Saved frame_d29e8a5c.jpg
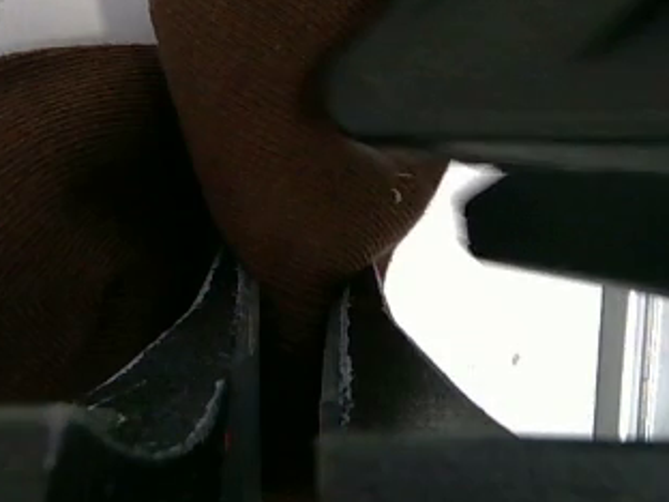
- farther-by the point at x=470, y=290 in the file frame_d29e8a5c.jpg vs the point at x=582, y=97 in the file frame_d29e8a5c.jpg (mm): 130
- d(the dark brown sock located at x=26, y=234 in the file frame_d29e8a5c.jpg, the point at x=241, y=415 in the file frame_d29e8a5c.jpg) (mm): 56
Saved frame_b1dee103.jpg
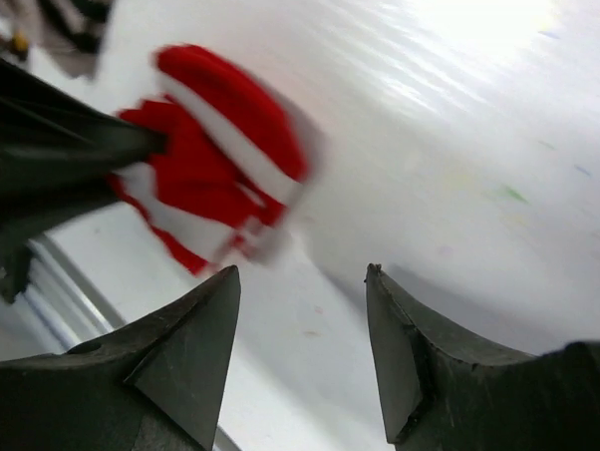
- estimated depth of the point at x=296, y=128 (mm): 164
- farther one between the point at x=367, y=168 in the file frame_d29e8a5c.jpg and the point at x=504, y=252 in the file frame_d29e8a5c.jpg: point at x=504, y=252 in the file frame_d29e8a5c.jpg
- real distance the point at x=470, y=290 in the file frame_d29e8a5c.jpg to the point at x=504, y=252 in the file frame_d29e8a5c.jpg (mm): 77
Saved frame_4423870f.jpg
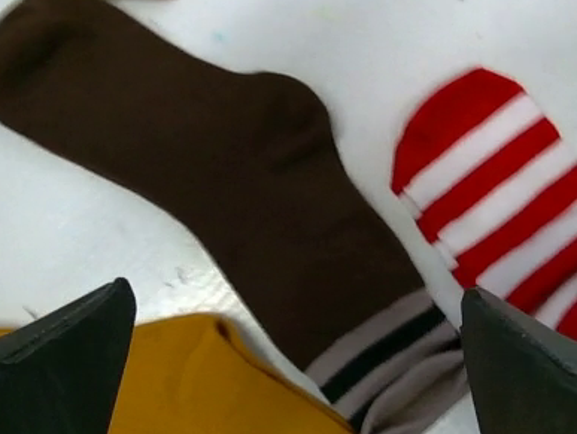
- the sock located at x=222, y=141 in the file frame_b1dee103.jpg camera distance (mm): 173
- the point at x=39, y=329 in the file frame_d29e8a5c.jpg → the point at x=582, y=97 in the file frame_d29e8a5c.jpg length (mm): 82
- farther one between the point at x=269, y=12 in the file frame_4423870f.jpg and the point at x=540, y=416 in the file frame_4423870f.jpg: point at x=269, y=12 in the file frame_4423870f.jpg
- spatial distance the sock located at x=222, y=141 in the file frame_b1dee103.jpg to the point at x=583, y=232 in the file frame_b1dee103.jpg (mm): 140
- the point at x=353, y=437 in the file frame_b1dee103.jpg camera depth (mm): 188
